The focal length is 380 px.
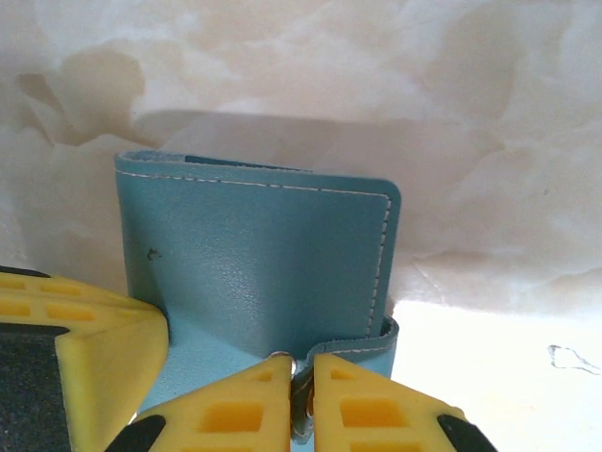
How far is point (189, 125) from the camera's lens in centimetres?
10.7

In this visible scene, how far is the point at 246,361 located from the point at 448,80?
92 millimetres

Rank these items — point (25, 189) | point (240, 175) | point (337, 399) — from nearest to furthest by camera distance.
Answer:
point (337, 399) < point (240, 175) < point (25, 189)

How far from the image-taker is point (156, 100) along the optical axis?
106mm

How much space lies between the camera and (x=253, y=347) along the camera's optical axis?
4.08 inches

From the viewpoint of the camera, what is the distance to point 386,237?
92mm

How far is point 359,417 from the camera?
2.78 inches

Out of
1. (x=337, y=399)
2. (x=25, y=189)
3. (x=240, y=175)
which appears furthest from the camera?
(x=25, y=189)

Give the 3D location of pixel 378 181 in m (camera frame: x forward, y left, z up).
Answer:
(0.088, -0.018, 0.010)

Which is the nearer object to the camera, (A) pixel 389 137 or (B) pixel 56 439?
(B) pixel 56 439

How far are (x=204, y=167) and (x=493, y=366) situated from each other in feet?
0.340

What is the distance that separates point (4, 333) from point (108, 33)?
80 mm

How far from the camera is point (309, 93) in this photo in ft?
0.328

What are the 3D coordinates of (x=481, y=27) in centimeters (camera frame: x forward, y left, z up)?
(9.0, -4.3, 4.7)

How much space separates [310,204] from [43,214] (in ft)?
0.304

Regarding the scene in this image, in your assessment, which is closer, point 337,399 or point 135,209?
point 337,399

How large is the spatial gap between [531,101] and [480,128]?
0.043 ft

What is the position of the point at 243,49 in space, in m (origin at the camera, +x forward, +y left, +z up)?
(0.099, 0.015, 0.046)

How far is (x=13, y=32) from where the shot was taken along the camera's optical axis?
0.107 meters

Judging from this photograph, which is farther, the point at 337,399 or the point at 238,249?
the point at 238,249

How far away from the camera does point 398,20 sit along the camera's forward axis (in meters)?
0.092

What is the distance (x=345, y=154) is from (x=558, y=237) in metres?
0.062

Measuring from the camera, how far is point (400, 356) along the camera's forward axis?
11.9 cm
